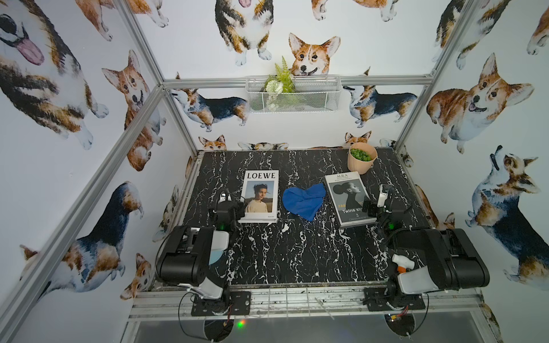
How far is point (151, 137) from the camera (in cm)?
87.4
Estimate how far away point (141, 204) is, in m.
0.793
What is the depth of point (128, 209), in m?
0.734
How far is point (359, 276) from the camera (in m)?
0.811
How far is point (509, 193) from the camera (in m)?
0.659
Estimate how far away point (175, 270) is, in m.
0.449
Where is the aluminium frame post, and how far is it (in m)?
(431, 78), 0.936 m
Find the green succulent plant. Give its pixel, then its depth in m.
(360, 154), 1.062 m
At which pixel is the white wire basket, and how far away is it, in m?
(323, 93), 0.856 m
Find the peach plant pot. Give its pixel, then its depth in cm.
(361, 156), 105.7 cm
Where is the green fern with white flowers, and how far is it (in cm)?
(282, 82), 83.1 cm
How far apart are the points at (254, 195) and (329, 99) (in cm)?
55.9
